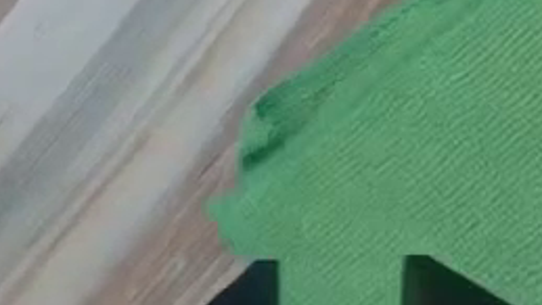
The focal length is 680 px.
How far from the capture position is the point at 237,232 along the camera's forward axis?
195mm

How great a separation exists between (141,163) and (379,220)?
0.078m

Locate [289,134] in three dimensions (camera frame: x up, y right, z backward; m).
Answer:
(0.005, 0.005, -0.196)

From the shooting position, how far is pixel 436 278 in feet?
0.310

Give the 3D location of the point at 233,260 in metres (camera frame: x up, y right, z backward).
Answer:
(-0.031, -0.011, -0.195)

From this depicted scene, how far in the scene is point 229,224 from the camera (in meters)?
0.197

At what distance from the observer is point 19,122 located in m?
0.235

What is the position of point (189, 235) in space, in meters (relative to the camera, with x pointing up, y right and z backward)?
(-0.025, -0.024, -0.202)

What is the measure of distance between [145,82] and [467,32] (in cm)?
10.1

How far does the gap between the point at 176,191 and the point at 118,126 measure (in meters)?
0.032

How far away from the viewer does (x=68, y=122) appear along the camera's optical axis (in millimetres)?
228

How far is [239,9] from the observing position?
0.707 ft

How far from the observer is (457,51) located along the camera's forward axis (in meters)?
0.187

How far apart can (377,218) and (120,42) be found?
107 mm

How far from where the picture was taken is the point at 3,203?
0.229m

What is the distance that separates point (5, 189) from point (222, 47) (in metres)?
0.089

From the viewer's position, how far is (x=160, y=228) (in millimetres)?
205

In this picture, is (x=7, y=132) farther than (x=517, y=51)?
Yes

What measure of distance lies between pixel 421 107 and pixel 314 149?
3.2 centimetres

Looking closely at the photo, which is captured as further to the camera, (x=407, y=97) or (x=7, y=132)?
(x=7, y=132)
